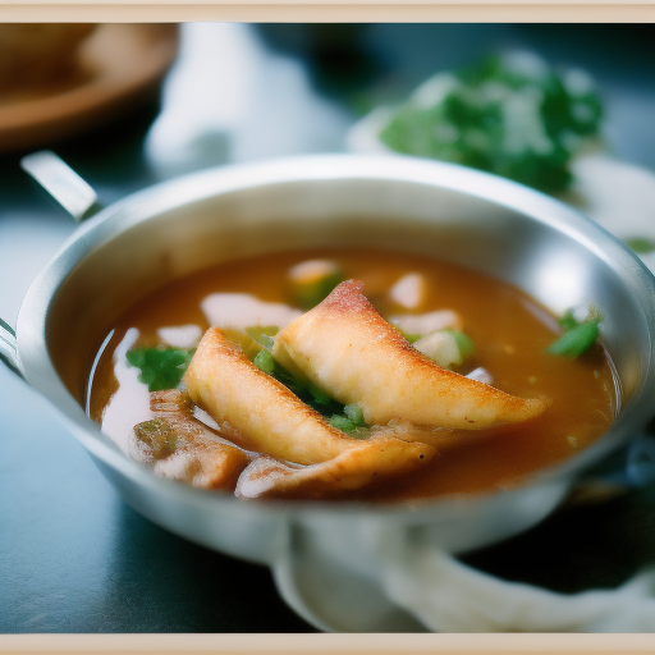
- true length of the fried dumpling at column 388, row 370: 0.085 metres
- camera range to the green herb sprig at column 576, row 334: 0.407 metres
